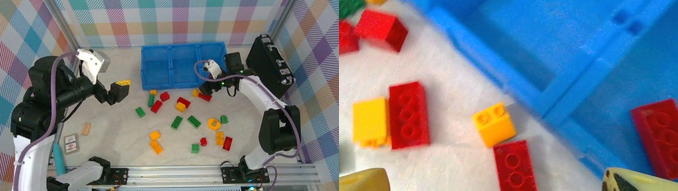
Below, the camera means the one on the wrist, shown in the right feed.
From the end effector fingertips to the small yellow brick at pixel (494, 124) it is 12.1 cm.
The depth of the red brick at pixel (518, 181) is 20.5 cm.
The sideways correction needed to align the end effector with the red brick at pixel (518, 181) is 2.1 cm to the right.
